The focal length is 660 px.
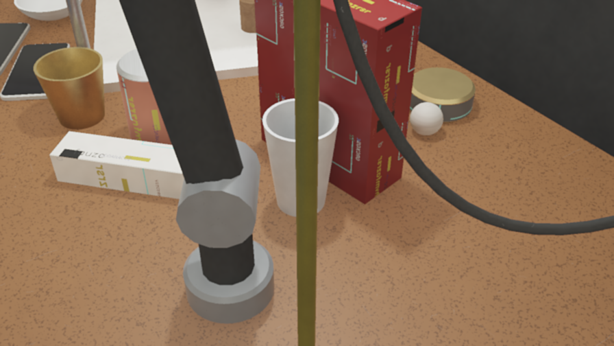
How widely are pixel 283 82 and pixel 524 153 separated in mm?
301

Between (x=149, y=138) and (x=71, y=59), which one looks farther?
(x=71, y=59)

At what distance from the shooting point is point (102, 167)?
0.72 metres

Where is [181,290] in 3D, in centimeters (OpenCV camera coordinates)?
(-11.8, 11.0, 62.4)

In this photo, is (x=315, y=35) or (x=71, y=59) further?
(x=71, y=59)

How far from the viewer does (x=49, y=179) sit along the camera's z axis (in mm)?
748

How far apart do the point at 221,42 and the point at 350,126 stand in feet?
1.20

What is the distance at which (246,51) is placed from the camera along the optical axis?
0.94 m

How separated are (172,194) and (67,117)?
0.632ft

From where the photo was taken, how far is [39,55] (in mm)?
947

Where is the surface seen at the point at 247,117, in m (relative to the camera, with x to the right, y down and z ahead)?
(-0.076, -0.071, 0.844)

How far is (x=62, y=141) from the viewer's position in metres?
0.74

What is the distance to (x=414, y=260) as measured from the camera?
2.145ft

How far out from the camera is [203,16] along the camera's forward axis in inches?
40.41

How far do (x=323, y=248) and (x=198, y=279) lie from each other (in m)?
0.14

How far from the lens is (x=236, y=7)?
3.452 ft
